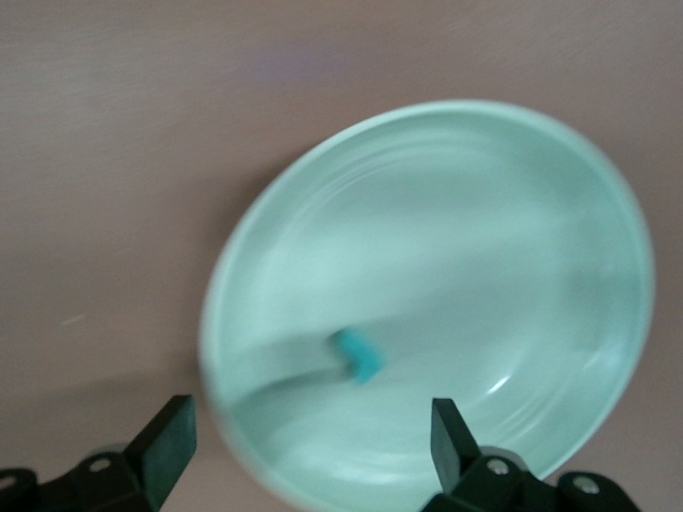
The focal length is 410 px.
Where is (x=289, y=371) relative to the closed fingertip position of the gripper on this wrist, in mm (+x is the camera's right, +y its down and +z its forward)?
(-15, -7, 28)

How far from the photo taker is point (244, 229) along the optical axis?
6.04 inches

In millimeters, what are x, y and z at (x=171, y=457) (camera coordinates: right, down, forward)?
(-55, 63, 130)

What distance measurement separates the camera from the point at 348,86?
6.74 inches

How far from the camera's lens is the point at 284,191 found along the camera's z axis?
156 mm

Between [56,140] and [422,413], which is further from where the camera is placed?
[422,413]

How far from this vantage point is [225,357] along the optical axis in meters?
0.169

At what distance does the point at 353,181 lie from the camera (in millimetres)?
173

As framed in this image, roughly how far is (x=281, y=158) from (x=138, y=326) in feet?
0.322

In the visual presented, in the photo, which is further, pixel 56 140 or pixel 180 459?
pixel 56 140

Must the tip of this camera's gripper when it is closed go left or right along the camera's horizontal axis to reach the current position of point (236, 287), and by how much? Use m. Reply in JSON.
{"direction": "left", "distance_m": 0.032}

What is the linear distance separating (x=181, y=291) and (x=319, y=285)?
61mm

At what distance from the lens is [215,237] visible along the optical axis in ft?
0.585

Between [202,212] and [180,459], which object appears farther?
[202,212]

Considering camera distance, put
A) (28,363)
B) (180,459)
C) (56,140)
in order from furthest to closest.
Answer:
(28,363) → (56,140) → (180,459)

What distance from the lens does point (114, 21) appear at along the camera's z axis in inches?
6.01

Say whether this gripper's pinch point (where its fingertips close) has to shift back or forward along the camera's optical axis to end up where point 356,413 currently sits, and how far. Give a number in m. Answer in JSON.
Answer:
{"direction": "forward", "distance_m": 0.041}

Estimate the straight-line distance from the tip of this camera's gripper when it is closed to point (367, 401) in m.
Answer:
0.048

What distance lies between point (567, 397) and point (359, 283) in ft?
0.416

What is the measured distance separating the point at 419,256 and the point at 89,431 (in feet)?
0.576

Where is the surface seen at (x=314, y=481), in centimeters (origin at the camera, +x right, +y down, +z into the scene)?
(-1.4, 10.6, 19.4)

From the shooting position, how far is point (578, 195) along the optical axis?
0.591 feet

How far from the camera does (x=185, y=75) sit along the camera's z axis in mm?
161

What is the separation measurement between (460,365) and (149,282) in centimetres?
15.2

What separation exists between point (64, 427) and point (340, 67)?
0.204m

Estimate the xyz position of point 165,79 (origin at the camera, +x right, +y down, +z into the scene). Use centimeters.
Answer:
(-7.0, -7.0, 16.0)

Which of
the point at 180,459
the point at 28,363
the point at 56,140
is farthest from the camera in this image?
the point at 28,363
